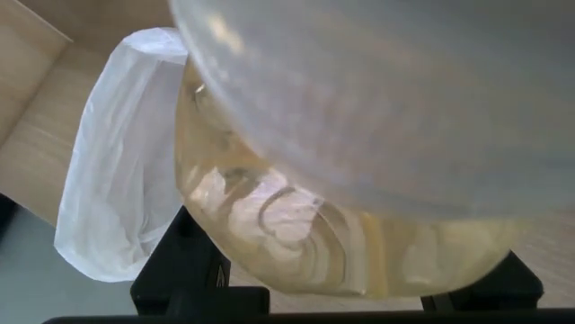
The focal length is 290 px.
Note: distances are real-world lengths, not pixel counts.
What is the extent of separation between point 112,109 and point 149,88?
0.203ft

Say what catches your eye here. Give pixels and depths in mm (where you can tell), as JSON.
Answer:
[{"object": "bottle", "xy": [360, 180]}, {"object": "bag", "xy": [118, 188], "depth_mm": 399}]

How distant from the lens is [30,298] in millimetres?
1289

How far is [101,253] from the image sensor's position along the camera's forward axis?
356 mm

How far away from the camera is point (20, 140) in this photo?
563 millimetres

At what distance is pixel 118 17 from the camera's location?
0.625 metres

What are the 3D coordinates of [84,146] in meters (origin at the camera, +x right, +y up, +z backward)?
(-0.252, 0.019, -0.363)

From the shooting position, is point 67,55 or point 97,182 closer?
point 97,182

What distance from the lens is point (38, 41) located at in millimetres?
583

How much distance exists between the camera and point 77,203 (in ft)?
1.142

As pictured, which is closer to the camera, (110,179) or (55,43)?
(110,179)

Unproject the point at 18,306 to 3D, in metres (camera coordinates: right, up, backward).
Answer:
(-1.187, -0.641, -1.290)

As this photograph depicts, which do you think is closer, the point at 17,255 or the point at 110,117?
the point at 110,117

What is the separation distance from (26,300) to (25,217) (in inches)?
15.56

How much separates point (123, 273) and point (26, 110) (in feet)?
1.562

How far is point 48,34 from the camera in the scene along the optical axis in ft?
1.948

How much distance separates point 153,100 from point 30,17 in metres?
0.367

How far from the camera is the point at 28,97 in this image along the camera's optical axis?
60.4 centimetres
